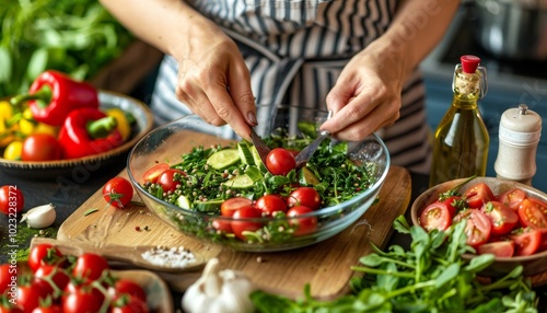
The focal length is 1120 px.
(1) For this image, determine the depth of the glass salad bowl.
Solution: 4.3 ft
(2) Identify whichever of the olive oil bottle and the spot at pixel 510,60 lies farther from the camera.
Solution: The spot at pixel 510,60
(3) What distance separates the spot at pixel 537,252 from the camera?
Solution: 3.9 ft
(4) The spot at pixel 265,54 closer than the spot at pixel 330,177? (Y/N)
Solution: N
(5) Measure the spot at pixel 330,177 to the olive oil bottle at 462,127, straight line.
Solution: 0.6 ft
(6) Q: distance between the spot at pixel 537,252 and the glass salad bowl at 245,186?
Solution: 1.1 ft
